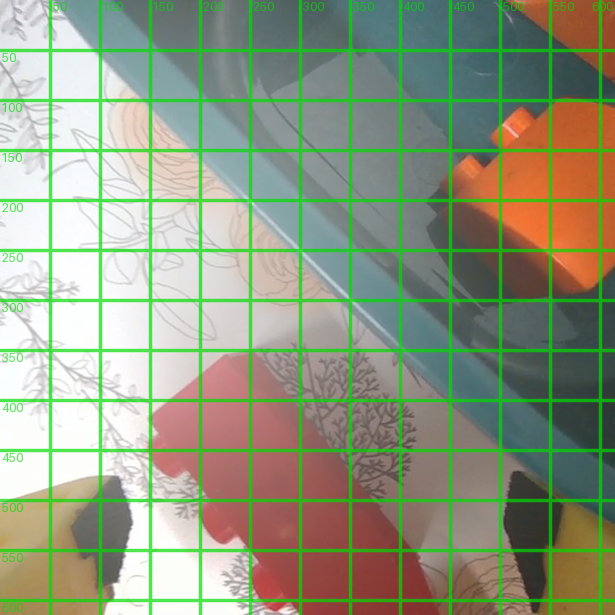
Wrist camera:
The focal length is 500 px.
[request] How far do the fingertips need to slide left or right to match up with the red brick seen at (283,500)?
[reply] 0.6 cm left
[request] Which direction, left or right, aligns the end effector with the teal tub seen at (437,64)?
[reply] right
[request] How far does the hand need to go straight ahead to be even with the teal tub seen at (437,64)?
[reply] roughly 6.5 cm
